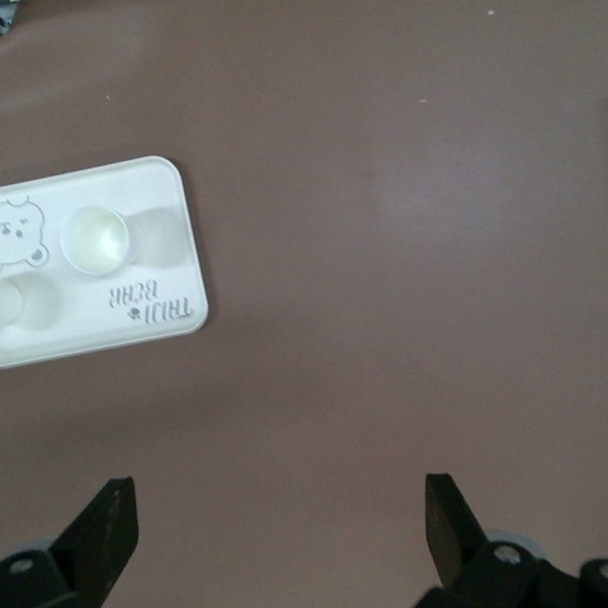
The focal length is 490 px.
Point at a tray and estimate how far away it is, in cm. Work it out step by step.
Location: (1, 230)
Opposite edges: (57, 176), (92, 350)
Size in pixels = √((92 - 57)² + (350 - 176)²) = 177 px
Actual size ≈ 22.4 cm
Distance = focal length · actual size / size in pixels = 490 · 22.4 / 177 = 62.0 cm
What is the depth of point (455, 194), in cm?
59.8
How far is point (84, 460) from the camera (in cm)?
65.2
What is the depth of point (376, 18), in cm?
57.9
